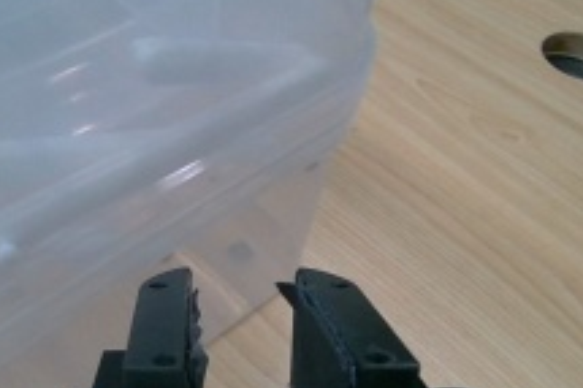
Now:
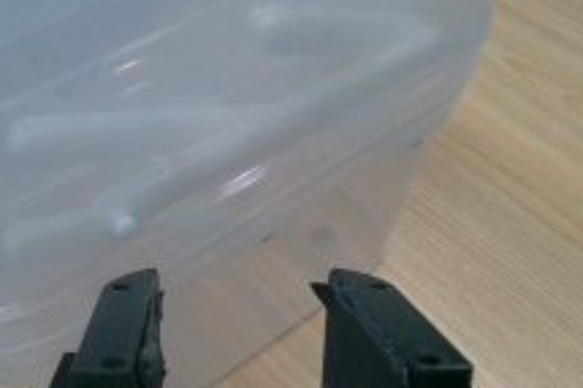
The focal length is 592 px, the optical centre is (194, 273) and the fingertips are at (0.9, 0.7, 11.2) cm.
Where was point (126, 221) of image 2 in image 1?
[6, 247]
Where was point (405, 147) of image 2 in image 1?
[301, 170]
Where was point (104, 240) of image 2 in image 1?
out of view
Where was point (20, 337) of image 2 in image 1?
out of view
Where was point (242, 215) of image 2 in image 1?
[132, 239]
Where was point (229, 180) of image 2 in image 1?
[118, 204]
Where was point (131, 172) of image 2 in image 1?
[12, 199]
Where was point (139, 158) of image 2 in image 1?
[20, 187]
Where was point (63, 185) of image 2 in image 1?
out of view
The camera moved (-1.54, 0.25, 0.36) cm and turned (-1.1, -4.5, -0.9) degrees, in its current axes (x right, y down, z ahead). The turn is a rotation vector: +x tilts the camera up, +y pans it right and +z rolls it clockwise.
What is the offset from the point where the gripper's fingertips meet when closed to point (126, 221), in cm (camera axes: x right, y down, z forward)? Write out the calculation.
In image 1: (6, 247)
Lens distortion: small
Without the rotation = (6, 247) rotated by (1.1, 4.5, 0.9) degrees = (56, 234)
Disparity in x = 56 - 126 = -70 px
Pixels from centre = 56 - 194 = -138 px
Depth = (focal length * move right - pixels from centre * move ahead) / disparity = (592 * (-1.54) - (-138) * 0.36) / (-70) = (-911.68 - (-49.68)) / (-70) = -862 / (-70) = 12.3 cm
Right of the camera = (x - centre x) * depth / focal length = (126 - 194) * 12.3 / 592 = -1.4 cm
Down from the camera = (y - centre y) * depth / focal length = (221 - 273) * 12.3 / 592 = -1.1 cm
Offset = (right, down, depth) - fingertips = (-1.4, -1.1, 12.3) - (0.9, 0.7, 11.2) = (-2.3, -1.8, 1.1) cm
Is that point where the fingertips would close? no
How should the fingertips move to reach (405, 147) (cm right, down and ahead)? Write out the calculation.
In image 1: (301, 170)
Lens distortion: small
Without the rotation = (301, 170) rotated by (1.1, 4.5, 0.9) degrees = (352, 158)
Disparity in x = 352 - 405 = -53 px
Pixels from centre = 352 - 194 = 158 px
Depth = (focal length * move right - pixels from centre * move ahead) / disparity = (592 * (-1.54) - 158 * 0.36) / (-53) = (-911.68 - 56.88) / (-53) = -968.56 / (-53) = 18.3 cm
Right of the camera = (x - centre x) * depth / focal length = (405 - 194) * 18.3 / 592 = 6.5 cm
Down from the camera = (y - centre y) * depth / focal length = (147 - 273) * 18.3 / 592 = -3.9 cm
Offset = (right, down, depth) - fingertips = (6.5, -3.9, 18.3) - (0.9, 0.7, 11.2) = (5.6, -4.6, 7.1) cm
Is that point where the fingertips would close? no
